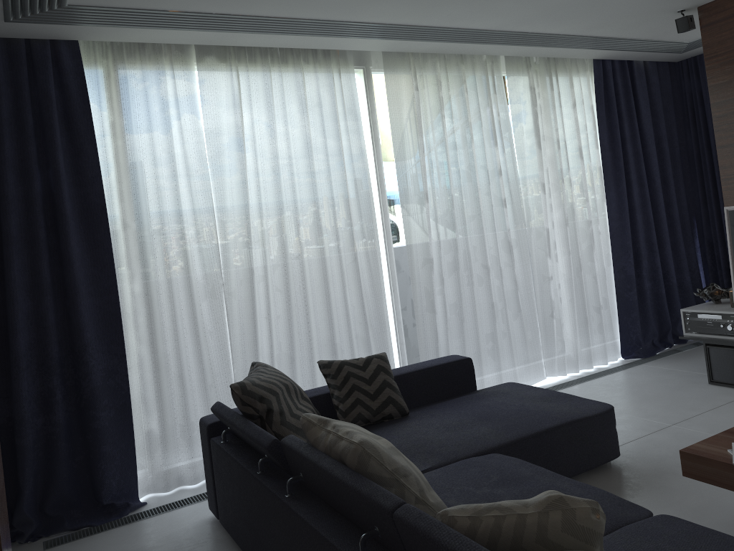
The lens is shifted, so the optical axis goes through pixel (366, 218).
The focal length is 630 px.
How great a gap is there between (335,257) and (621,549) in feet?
8.60

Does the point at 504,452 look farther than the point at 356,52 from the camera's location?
No

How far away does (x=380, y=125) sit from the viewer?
4.63 m

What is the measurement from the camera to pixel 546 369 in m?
4.92

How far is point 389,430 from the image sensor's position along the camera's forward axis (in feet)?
10.3

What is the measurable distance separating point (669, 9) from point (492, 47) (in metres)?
1.18

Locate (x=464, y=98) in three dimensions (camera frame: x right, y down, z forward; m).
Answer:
(0.72, -0.89, 4.69)

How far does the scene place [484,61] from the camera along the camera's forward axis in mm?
4824

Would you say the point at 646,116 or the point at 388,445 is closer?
the point at 388,445

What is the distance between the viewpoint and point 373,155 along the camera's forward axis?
4.49 meters

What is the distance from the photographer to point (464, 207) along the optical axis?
4.71 meters

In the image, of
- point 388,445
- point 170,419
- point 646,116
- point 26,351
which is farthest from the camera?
point 646,116

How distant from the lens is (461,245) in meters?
4.64

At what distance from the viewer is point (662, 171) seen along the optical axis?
5752 mm

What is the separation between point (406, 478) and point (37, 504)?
2303 mm

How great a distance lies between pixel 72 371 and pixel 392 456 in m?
2.17

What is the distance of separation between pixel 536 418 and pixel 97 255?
245cm

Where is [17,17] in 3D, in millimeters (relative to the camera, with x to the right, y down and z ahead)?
(-1667, -960, 3021)

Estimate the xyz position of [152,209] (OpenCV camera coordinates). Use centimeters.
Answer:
(-125, -6, 369)

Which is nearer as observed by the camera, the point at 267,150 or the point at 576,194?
the point at 267,150

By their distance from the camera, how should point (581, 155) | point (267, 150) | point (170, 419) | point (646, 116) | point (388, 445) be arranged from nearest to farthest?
point (388, 445)
point (170, 419)
point (267, 150)
point (581, 155)
point (646, 116)

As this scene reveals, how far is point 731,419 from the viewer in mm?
3653

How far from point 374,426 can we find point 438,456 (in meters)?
0.57
